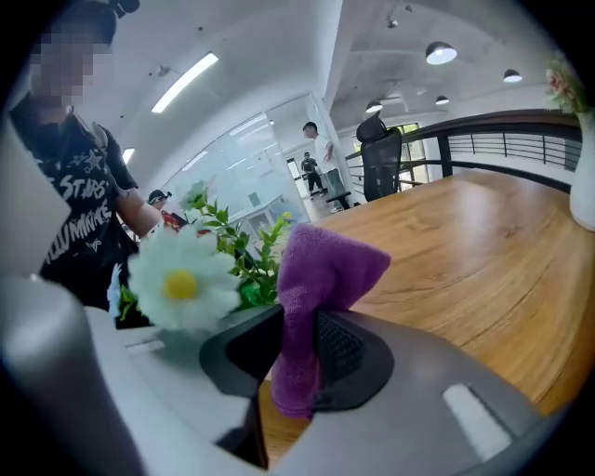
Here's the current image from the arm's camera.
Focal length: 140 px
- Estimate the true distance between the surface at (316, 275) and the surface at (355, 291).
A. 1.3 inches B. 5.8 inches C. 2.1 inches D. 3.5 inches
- A. 1.3 inches
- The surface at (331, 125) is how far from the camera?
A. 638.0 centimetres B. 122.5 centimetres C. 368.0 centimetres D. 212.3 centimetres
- D. 212.3 centimetres
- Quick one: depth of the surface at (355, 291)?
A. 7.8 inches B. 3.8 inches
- B. 3.8 inches
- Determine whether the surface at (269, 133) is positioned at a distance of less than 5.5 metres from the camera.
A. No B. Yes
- B. Yes
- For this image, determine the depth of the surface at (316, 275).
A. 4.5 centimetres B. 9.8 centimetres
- B. 9.8 centimetres
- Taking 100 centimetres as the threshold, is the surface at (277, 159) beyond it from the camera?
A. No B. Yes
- B. Yes
